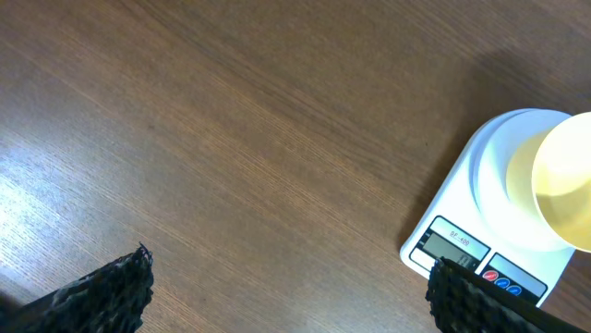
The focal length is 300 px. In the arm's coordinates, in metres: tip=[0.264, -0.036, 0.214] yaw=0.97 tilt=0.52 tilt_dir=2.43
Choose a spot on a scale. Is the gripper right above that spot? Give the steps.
Scale: pixel (475, 230)
Going straight down, the gripper lands at: (281, 211)
Error right in the picture ≈ 0.200 m
Error up in the picture ≈ -0.017 m
Picture right, in the arm's axes = (cos(yaw), sin(yaw)) = (cos(0.97), sin(0.97)) = (0.565, 0.825)
Picture up, in the arm's axes = (-sin(yaw), cos(yaw)) = (-0.825, 0.565)
Move = error right × picture right + error up × picture up = 0.200 × (0.565, 0.825) + (-0.017) × (-0.825, 0.565) = (0.127, 0.155) m
Target = tip + move = (0.264, -0.036) + (0.127, 0.155) = (0.391, 0.119) m
Length of the move = √(0.127² + 0.155²) = 0.200 m
Lined up (within 0.02 m)? 0.200 ≥ 0.02, so no
